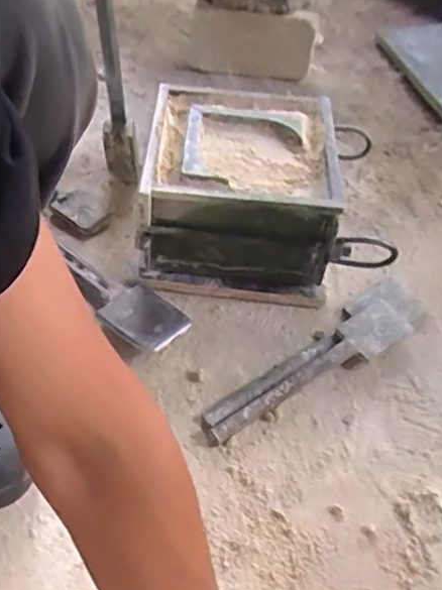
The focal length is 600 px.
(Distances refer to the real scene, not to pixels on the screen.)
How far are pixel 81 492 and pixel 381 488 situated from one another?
0.418m

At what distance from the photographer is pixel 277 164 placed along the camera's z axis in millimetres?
738

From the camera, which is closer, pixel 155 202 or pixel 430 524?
pixel 430 524

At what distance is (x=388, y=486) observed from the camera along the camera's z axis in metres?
0.622

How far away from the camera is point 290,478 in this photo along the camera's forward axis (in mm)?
615

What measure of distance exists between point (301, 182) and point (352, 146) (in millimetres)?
256

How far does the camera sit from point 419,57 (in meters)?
1.094

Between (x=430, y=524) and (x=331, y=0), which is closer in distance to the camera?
(x=430, y=524)

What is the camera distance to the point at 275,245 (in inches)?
28.22

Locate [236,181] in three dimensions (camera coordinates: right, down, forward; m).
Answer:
(0.017, -0.128, 0.702)

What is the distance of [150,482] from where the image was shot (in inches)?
11.50

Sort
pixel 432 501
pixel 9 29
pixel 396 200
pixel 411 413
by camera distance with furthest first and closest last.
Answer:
pixel 396 200, pixel 411 413, pixel 432 501, pixel 9 29

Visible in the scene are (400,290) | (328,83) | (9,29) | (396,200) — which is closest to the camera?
(9,29)

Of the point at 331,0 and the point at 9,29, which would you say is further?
the point at 331,0

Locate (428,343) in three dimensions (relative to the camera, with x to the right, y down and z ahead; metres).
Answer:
(0.251, 0.060, 0.741)

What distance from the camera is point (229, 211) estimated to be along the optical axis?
2.213 feet

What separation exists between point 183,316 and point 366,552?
1.049ft

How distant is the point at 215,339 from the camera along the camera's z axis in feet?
2.306

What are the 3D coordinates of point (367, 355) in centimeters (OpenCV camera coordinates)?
(17.0, 7.2, 70.5)

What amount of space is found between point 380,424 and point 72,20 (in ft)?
1.733

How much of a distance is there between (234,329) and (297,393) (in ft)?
0.359

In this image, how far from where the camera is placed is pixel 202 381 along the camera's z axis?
0.668 metres

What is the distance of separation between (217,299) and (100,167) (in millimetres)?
270
